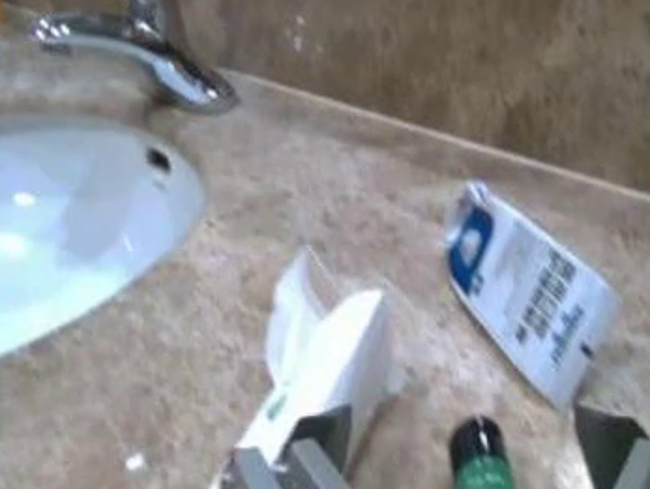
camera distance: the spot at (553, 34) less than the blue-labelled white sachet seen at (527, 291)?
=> no
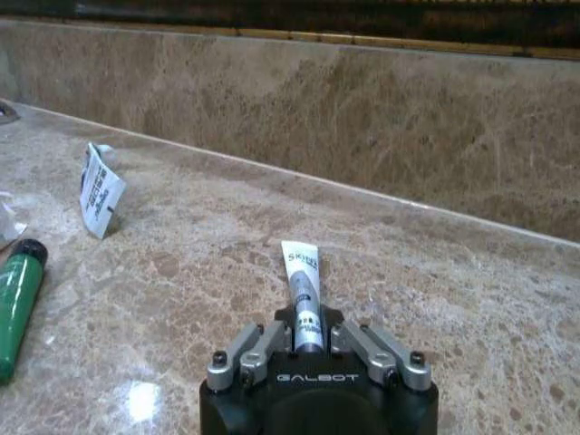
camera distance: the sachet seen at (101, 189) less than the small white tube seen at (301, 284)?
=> no
